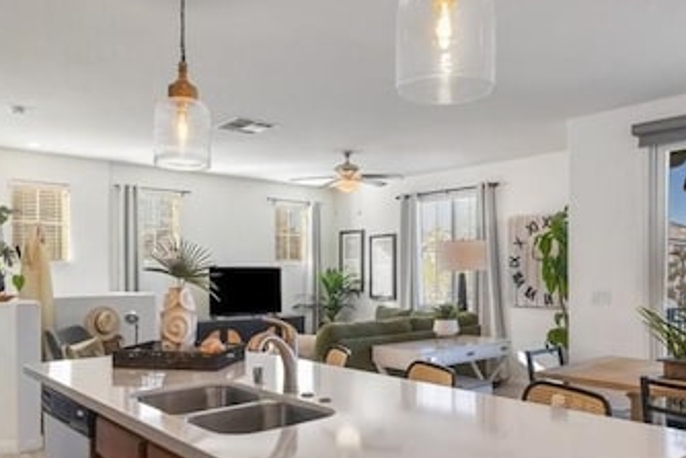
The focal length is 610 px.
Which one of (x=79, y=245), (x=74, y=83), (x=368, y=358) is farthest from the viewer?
(x=79, y=245)

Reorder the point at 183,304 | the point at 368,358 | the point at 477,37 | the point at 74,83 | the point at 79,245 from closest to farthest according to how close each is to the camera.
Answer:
the point at 477,37, the point at 183,304, the point at 74,83, the point at 368,358, the point at 79,245

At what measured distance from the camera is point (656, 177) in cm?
472

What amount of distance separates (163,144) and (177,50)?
142cm

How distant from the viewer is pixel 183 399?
2.14 m

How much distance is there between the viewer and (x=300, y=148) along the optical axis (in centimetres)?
658

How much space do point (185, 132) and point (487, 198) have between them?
539 cm

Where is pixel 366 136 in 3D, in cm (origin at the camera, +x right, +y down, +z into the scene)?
(24, -87, 606)

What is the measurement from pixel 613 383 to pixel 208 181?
20.4ft

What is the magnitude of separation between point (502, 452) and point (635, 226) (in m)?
3.95

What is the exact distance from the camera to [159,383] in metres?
2.23

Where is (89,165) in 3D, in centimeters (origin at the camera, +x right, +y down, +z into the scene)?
(-288, -69, 709)

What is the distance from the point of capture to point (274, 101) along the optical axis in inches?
192

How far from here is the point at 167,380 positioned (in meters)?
2.26

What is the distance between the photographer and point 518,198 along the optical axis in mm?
7216

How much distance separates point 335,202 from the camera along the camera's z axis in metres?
9.62

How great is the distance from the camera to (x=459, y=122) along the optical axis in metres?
5.53

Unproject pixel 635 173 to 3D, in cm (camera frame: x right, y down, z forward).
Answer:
(229, -41, 481)

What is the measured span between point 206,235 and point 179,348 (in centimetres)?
559

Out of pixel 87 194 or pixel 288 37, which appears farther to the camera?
pixel 87 194

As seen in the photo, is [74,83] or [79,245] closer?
[74,83]

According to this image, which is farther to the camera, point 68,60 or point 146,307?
point 146,307

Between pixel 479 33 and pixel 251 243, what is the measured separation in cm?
706
